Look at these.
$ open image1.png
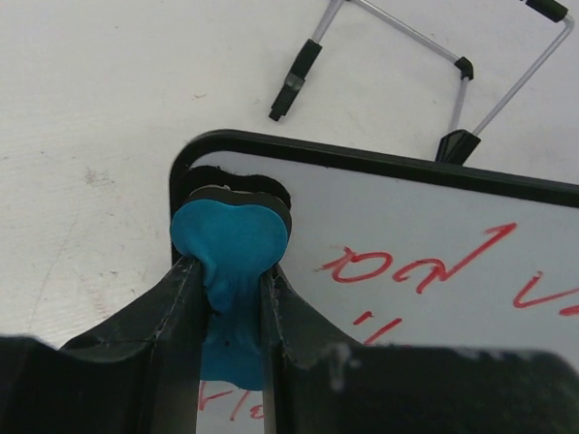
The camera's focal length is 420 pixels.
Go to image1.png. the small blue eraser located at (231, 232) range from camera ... 12.4 centimetres
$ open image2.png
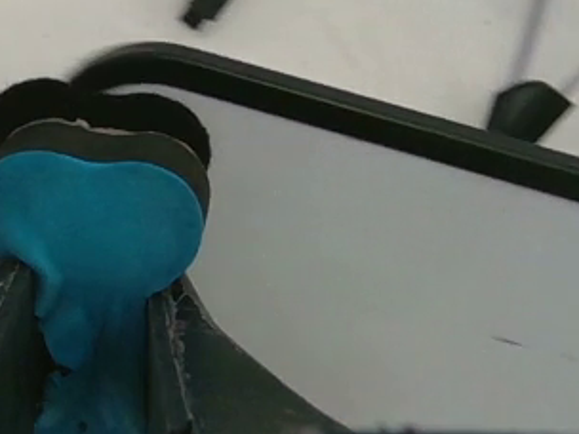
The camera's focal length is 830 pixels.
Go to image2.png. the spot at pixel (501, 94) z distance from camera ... 41.3 centimetres
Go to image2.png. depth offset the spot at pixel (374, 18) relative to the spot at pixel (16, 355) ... 28.4 centimetres
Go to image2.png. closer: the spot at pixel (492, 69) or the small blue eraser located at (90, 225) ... The small blue eraser located at (90, 225)
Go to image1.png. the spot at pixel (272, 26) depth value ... 36.9 centimetres
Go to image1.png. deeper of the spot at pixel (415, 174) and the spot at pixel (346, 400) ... The spot at pixel (415, 174)
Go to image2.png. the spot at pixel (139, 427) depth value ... 13.4 centimetres
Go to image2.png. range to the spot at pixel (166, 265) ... 12.5 centimetres
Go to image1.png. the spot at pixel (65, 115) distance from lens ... 28.3 centimetres
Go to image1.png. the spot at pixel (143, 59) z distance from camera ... 31.7 centimetres
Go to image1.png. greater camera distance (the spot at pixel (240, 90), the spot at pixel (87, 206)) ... The spot at pixel (240, 90)
